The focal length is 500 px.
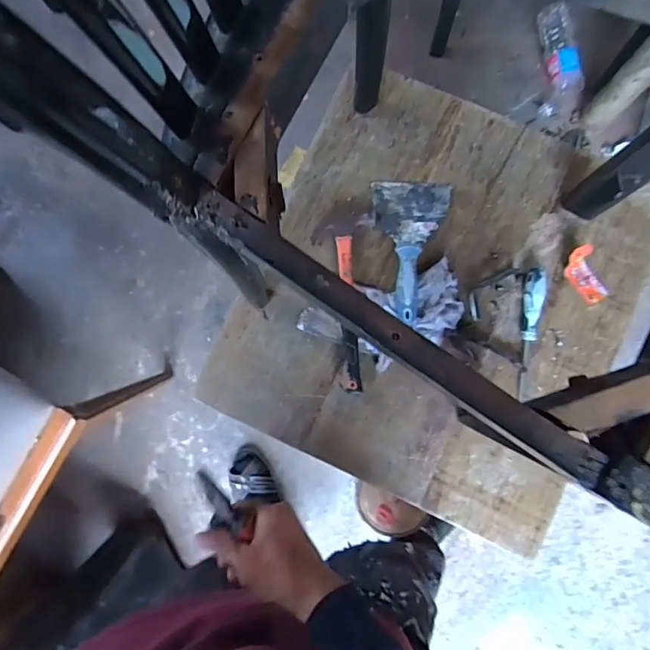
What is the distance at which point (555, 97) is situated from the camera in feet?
4.157

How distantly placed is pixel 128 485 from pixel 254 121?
43.64 inches

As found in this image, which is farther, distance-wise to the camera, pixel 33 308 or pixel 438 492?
pixel 33 308

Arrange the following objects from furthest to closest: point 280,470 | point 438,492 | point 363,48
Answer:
point 280,470, point 438,492, point 363,48

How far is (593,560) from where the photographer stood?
4.120 feet

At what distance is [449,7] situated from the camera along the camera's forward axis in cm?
118.0

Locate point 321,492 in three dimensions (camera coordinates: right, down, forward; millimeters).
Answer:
(-8, 402, 1200)

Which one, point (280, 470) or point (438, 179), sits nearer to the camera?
point (438, 179)

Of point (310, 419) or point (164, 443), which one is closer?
point (310, 419)

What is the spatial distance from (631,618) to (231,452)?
1.092 meters

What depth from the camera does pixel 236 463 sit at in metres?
1.204

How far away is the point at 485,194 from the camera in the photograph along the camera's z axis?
0.769 meters

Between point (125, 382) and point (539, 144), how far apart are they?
1.044m

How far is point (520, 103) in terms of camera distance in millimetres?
1296

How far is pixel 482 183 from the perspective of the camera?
30.34 inches

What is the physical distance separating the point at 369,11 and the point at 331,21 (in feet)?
0.795

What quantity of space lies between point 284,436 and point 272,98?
1.653 feet

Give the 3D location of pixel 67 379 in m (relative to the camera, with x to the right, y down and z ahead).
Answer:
(-0.624, 0.132, 1.211)

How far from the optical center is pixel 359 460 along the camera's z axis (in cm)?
73.8

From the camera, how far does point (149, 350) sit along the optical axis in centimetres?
124.6

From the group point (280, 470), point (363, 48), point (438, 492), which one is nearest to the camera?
point (363, 48)

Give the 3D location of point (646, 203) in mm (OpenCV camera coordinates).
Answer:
(494, -187, 754)

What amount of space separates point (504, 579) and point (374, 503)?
0.539 meters
